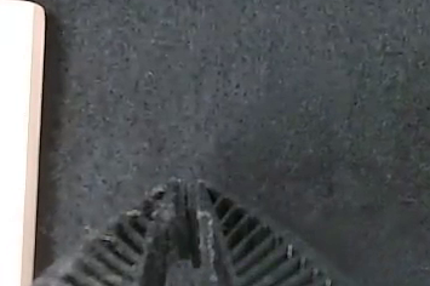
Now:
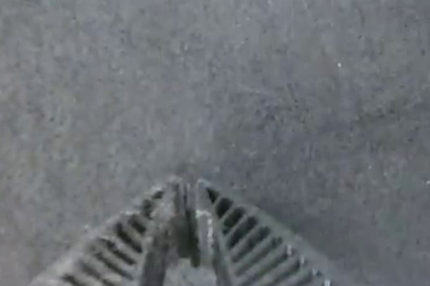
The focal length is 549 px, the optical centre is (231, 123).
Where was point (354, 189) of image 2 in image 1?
out of view
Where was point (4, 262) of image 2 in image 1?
hidden
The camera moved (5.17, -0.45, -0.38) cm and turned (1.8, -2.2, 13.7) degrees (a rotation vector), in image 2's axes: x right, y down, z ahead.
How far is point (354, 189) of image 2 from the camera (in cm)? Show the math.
Same point in image 1: out of view, so can't triangulate
Estimated depth ≈ 14.3 cm
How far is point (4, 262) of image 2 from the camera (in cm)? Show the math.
Same point in image 1: hidden, so can't triangulate
Estimated depth ≈ 14.4 cm
